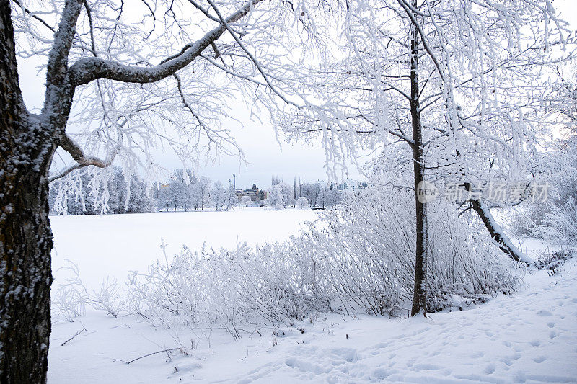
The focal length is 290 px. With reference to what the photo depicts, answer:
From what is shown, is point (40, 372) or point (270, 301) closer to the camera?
point (40, 372)

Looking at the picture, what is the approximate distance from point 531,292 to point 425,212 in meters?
2.82

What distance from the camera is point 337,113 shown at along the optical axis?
2270 mm

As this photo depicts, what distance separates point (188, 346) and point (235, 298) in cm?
98

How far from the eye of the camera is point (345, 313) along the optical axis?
481cm

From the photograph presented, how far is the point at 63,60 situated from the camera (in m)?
2.07

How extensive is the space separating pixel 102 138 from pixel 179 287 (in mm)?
2800

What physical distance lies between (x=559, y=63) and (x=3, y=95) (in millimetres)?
7770

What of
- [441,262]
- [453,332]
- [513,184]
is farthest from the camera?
[513,184]

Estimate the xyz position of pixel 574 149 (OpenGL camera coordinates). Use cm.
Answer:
(985, 147, -989)

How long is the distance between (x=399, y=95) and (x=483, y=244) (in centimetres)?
324

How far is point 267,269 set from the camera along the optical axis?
16.4ft

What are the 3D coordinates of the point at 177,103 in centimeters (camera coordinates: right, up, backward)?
(-153, 123, -397)

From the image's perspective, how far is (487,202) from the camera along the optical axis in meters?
8.15

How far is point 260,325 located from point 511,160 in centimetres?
402

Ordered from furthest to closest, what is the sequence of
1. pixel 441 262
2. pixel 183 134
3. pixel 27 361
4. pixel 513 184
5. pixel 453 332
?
pixel 513 184 → pixel 441 262 → pixel 183 134 → pixel 453 332 → pixel 27 361

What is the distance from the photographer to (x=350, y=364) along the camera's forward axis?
285 cm

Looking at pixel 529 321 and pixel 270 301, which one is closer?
pixel 529 321

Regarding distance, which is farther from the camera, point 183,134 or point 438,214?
point 438,214

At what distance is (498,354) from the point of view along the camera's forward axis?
270 centimetres

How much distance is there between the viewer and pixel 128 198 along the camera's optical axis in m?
3.79

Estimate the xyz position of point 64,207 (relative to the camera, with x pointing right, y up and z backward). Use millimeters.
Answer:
(-3223, -218, -4133)

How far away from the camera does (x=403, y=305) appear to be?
509cm
